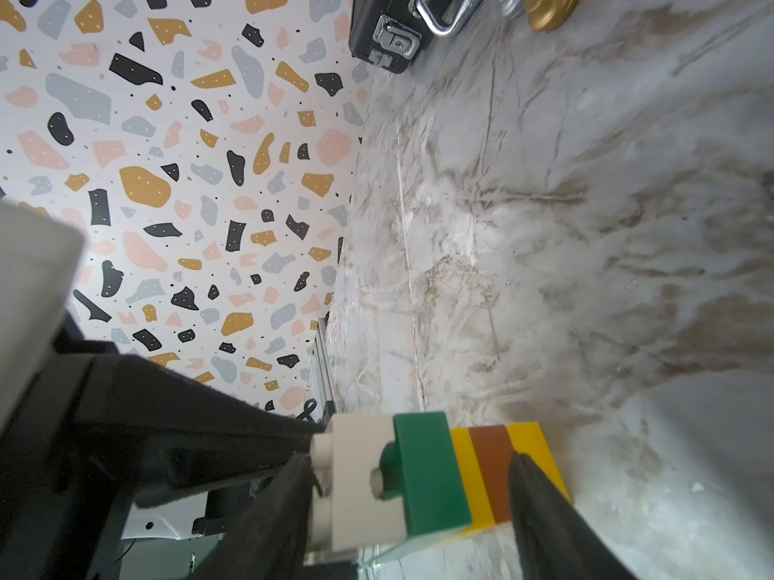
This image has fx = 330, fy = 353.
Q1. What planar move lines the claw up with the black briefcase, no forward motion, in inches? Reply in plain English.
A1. Approximately 0.9 inches to the left and 5.6 inches up.

